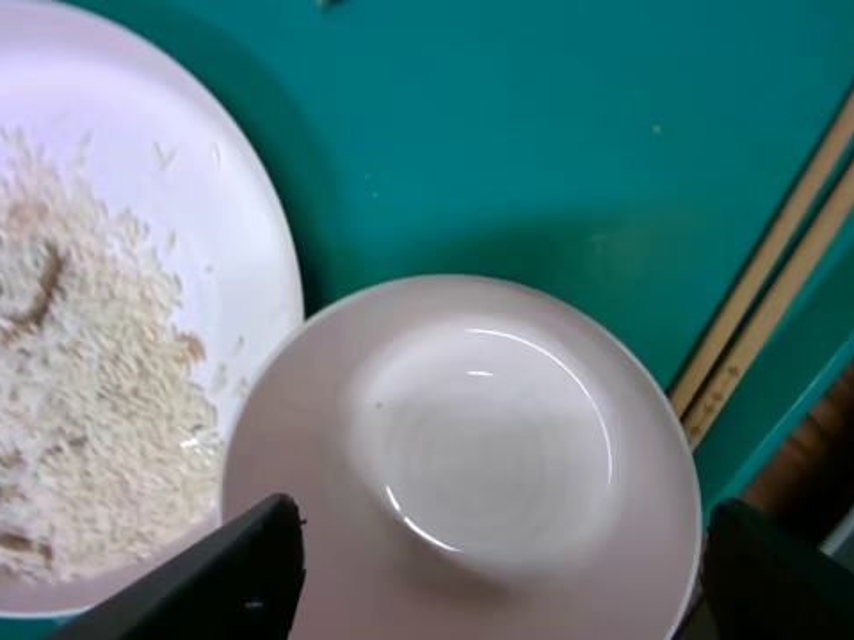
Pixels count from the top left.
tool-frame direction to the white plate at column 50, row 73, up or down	up
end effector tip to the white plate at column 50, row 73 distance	19.2 cm
